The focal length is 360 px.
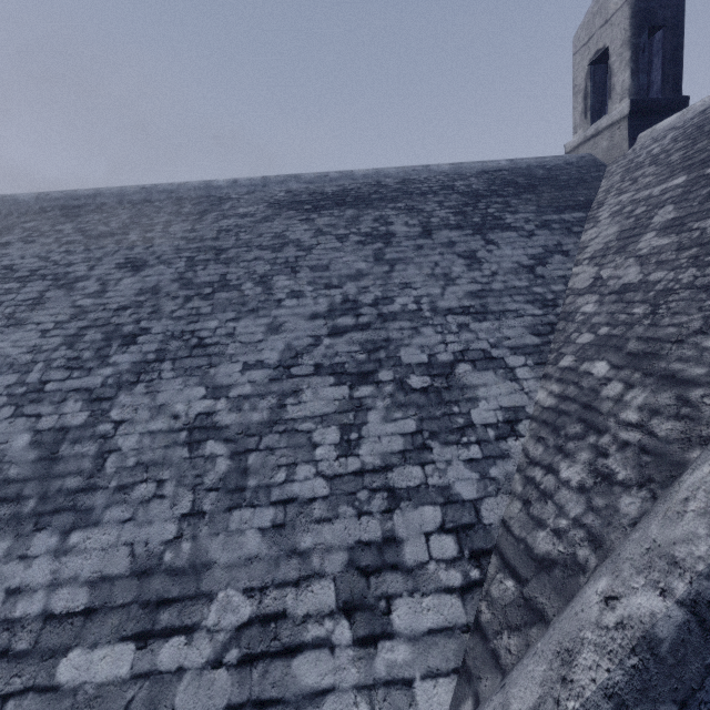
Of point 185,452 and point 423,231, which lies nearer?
point 185,452

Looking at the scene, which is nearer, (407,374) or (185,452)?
(185,452)

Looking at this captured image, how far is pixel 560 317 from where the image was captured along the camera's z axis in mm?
4805

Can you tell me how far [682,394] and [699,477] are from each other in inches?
37.0

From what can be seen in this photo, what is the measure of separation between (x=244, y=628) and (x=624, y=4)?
11.8 meters

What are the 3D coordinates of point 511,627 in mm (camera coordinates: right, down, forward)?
(1123, 1948, 2539)

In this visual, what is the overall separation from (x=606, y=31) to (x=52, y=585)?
12665 mm

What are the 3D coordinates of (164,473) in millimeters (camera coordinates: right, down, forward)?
(-1917, 1190, 3576)

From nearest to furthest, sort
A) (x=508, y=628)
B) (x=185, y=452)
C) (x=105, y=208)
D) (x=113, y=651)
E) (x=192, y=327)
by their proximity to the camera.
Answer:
(x=508, y=628) < (x=113, y=651) < (x=185, y=452) < (x=192, y=327) < (x=105, y=208)

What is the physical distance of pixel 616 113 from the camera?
7.42 metres

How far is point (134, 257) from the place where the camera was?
235 inches

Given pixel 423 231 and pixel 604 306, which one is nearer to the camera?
pixel 604 306

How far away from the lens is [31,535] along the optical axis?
10.6 ft

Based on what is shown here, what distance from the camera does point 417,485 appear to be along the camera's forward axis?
11.4ft

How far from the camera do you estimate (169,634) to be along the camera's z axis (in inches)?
109

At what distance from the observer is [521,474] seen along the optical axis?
3.45m

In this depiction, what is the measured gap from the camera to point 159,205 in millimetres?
7172

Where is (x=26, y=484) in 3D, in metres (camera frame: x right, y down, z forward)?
(-3.26, 1.28, 3.52)

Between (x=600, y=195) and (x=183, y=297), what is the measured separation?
757 centimetres

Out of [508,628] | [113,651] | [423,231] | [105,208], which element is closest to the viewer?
[508,628]

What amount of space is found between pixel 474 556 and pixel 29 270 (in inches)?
301

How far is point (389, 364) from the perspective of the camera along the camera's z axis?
4387mm

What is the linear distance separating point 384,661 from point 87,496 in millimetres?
3068
